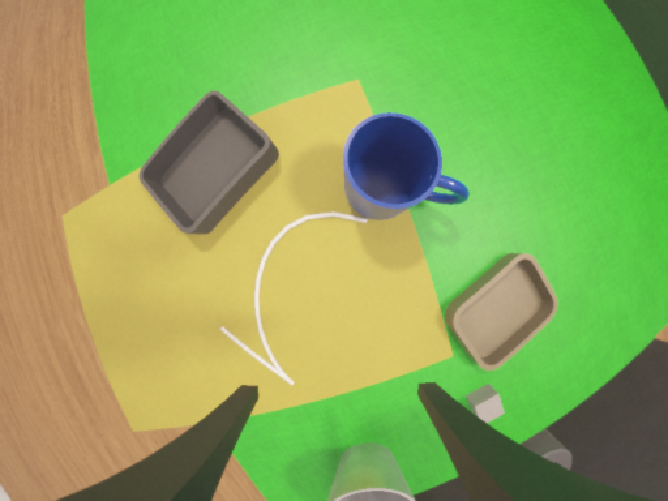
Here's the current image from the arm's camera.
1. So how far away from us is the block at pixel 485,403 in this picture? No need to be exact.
Roughly 28 centimetres from the viewpoint.
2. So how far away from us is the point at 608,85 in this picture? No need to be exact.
Roughly 29 centimetres from the viewpoint.
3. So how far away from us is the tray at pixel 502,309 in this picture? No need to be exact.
Roughly 31 centimetres from the viewpoint.
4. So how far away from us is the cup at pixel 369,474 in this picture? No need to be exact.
Roughly 25 centimetres from the viewpoint.
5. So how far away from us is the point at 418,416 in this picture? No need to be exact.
Roughly 31 centimetres from the viewpoint.
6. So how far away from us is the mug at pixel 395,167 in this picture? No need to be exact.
Roughly 30 centimetres from the viewpoint.
